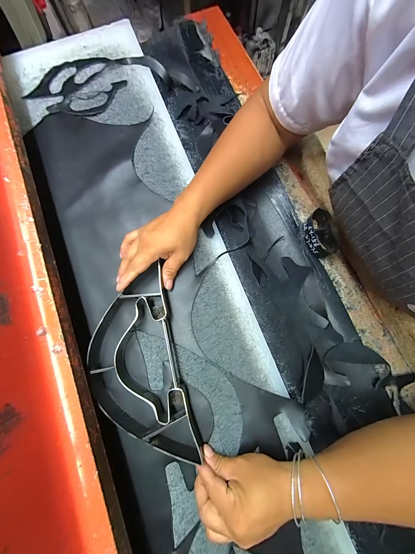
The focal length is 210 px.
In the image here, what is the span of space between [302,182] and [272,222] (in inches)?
3.81

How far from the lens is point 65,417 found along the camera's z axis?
0.777ft

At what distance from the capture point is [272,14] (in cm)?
155.6

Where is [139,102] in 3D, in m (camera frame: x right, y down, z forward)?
(-0.134, -0.343, 0.416)

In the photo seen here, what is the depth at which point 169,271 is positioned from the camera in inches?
12.61

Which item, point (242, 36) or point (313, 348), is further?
point (242, 36)

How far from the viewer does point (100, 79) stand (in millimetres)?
429

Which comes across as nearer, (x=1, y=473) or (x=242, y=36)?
(x=1, y=473)

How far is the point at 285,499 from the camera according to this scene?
22.9cm

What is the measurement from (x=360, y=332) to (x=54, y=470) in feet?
1.415

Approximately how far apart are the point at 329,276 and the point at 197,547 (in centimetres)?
41.9

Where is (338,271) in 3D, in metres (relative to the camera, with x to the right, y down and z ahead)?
(0.223, -0.009, 0.360)

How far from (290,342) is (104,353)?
0.294 meters

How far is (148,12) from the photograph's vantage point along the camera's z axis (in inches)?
53.61

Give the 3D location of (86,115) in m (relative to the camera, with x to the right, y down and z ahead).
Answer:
(-0.234, -0.313, 0.409)

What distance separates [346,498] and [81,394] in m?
0.311

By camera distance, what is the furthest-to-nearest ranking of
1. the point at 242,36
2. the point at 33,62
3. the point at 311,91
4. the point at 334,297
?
the point at 242,36
the point at 33,62
the point at 334,297
the point at 311,91

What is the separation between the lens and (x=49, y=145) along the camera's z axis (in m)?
0.401

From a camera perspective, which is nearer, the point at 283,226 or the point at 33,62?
the point at 283,226

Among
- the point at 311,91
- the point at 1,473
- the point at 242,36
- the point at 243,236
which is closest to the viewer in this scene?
the point at 1,473

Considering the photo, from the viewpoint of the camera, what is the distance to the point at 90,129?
1.327 ft

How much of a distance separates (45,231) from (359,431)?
1.627 feet

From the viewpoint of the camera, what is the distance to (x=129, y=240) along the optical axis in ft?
1.088
